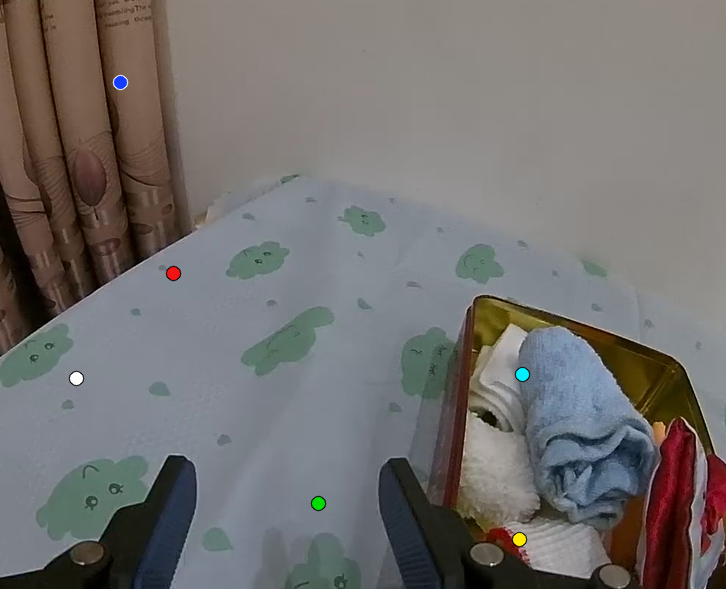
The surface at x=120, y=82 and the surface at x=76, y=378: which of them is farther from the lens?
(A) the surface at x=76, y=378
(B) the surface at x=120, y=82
B
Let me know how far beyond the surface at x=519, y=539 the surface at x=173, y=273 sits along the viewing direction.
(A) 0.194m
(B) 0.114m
A
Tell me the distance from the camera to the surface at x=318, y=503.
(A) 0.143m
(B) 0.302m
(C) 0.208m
C
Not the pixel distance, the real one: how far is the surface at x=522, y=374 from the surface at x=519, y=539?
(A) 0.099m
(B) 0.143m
A
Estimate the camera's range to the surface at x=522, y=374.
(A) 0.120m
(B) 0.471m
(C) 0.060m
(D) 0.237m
D
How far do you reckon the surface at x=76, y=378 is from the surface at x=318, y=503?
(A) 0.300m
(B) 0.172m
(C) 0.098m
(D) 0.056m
B
